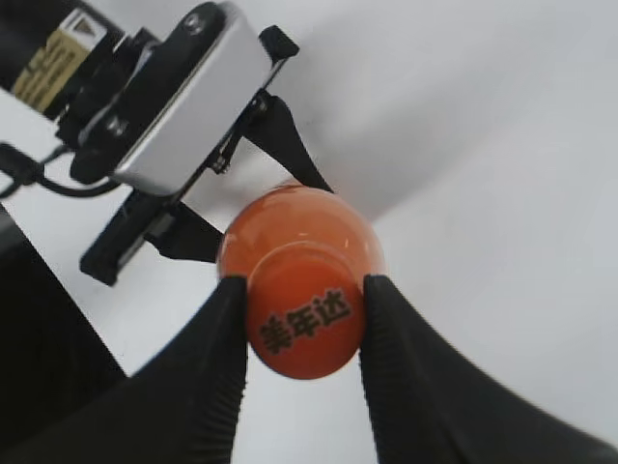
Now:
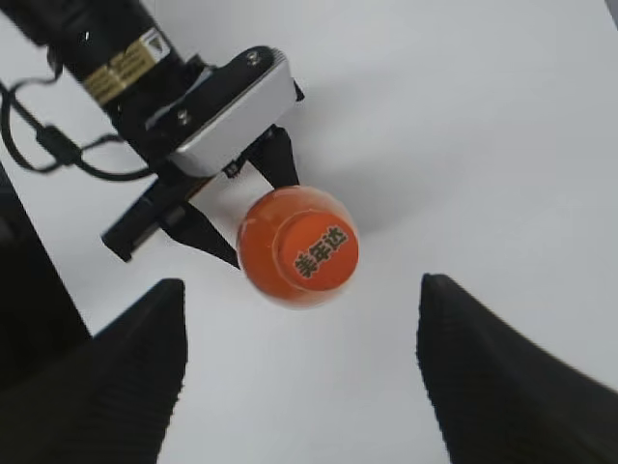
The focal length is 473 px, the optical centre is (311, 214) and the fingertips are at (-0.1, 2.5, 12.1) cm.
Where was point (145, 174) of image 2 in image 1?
[112, 187]
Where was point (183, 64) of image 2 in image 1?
[130, 42]
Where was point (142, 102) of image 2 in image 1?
[83, 105]
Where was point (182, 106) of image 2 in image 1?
[114, 111]
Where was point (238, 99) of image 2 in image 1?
[185, 86]
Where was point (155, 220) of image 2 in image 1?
[140, 233]
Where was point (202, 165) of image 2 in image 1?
[158, 183]
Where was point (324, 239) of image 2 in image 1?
[316, 305]
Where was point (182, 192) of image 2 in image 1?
[158, 202]
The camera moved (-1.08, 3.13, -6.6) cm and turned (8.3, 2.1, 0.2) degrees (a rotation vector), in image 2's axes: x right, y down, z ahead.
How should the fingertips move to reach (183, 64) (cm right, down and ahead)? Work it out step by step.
Match in image 1: (130, 42)
Lens distortion: small
Corrected for the turn = (130, 42) rotated by (-8.3, -2.1, -0.2) degrees = (117, 115)
Shift in x = 117 - 183 = -66 px
Pixels from centre = 117 - 311 = -194 px
Depth = (focal length · move right - pixels from centre · move ahead) / shift = (473 · (-1.08) - (-194) · (-6.6)) / (-66) = (-510.84 - 1280.4) / (-66) = -1791.24 / (-66) = 27.1 cm
Right of the camera ≈ -7.2 cm
Down from the camera ≈ -8.5 cm
From the fingertips = (right, down, depth) - fingertips = (-7.2, -8.5, 27.1) - (-0.1, 2.5, 12.1) = (-7.1, -11.0, 15.0) cm
Between the fingers? no
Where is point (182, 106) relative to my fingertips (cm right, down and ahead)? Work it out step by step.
Match in image 1: (114, 111)
Lens distortion: small
Corrected for the turn = (114, 111) rotated by (-8.3, -2.1, -0.2) degrees = (97, 181)
Shift in x = 97 - 182 = -85 px
Pixels from centre = 97 - 311 = -214 px
Depth = (focal length · move right - pixels from centre · move ahead) / shift = (473 · (-1.08) - (-214) · (-6.6)) / (-85) = (-510.84 - 1412.4) / (-85) = -1923.24 / (-85) = 22.6 cm
Right of the camera = (x - centre x) · depth / focal length = (182 - 311) · 22.6 / 473 = -6.2 cm
Down from the camera = (y - centre y) · depth / focal length = (106 - 214) · 22.6 / 473 = -5.2 cm
From the fingertips = (right, down, depth) - fingertips = (-6.2, -5.2, 22.6) - (-0.1, 2.5, 12.1) = (-6.1, -7.7, 10.5) cm
Between the fingers? no
